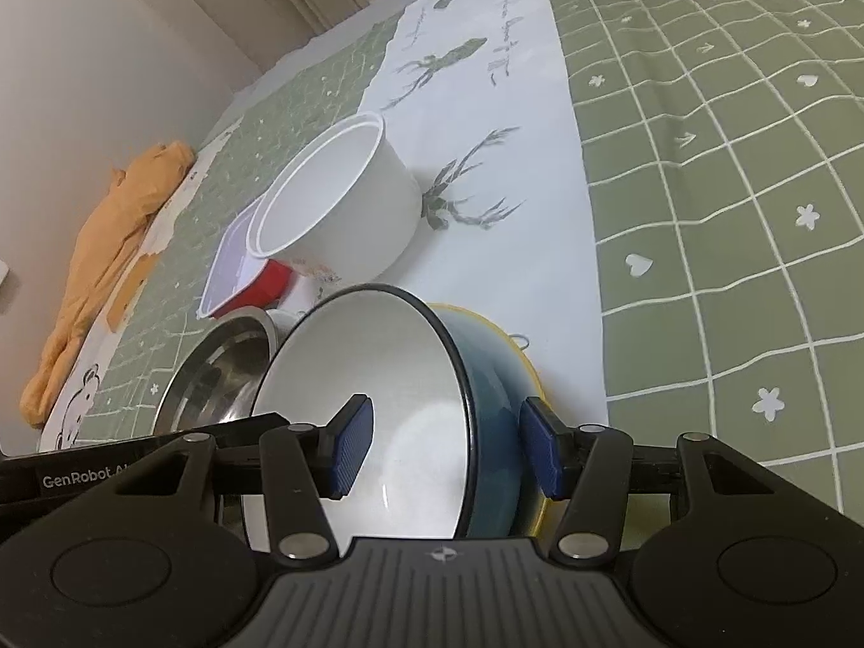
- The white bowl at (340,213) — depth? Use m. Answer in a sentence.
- The camera is separated from the white bowl at (340,213) by 0.298 meters.
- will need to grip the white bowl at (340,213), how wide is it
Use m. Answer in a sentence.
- Width-wise, the white bowl at (340,213) comes in at 0.109 meters.
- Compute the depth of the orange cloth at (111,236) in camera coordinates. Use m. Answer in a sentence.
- Looking through the camera, the orange cloth at (111,236) is about 1.058 meters away.
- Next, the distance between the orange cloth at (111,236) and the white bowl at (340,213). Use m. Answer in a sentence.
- The white bowl at (340,213) lies at a distance from the orange cloth at (111,236) of about 1.143 meters.
